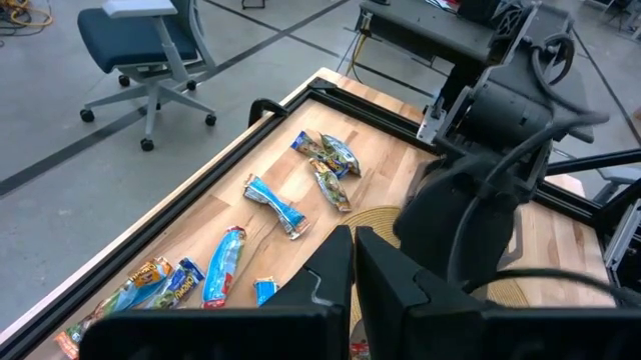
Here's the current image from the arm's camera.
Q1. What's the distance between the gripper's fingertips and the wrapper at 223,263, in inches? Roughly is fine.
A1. 14 in.

